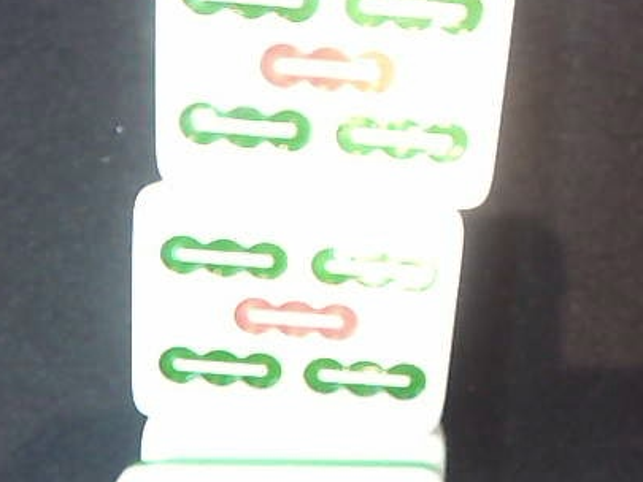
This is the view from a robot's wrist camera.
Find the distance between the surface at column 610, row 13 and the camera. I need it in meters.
0.111 meters

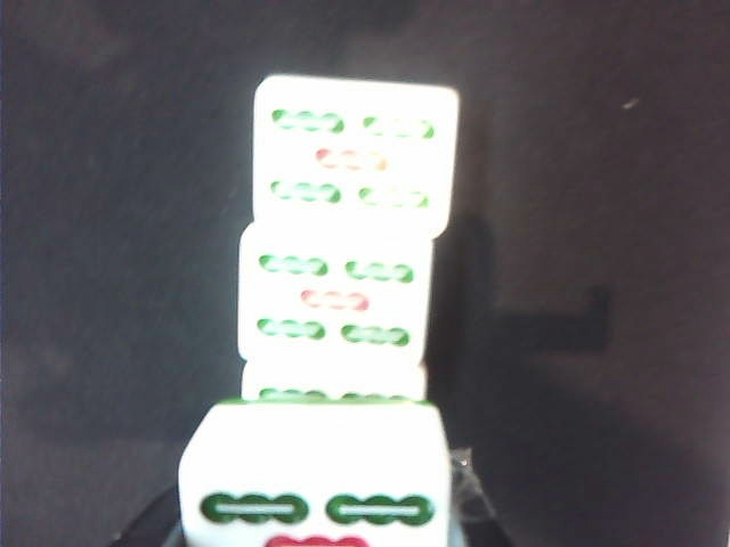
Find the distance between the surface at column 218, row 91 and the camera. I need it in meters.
0.137 meters

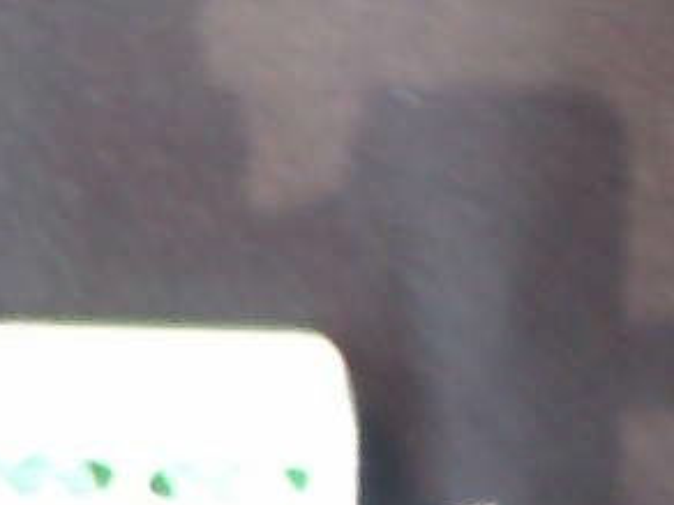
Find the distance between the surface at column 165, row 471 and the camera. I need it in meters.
0.109 meters

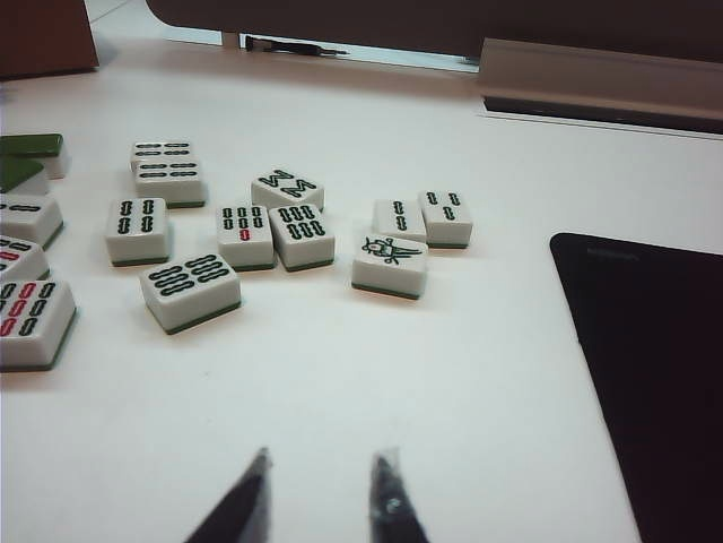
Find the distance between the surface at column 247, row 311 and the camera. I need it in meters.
0.293 meters

